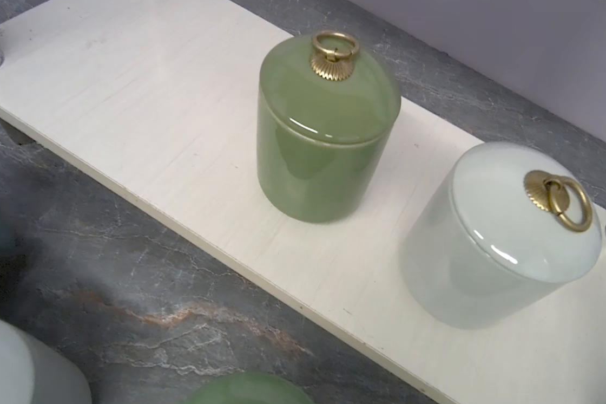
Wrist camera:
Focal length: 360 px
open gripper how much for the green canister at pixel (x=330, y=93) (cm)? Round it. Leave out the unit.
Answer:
7
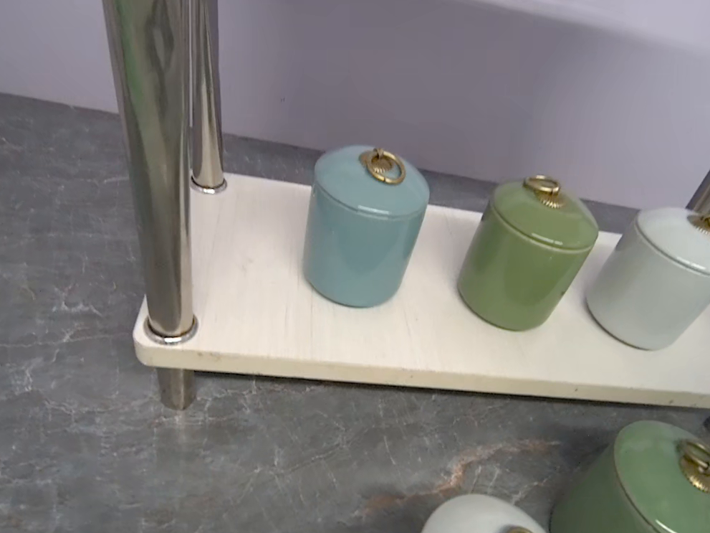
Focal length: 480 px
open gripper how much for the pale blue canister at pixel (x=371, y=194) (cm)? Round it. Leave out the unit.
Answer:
7
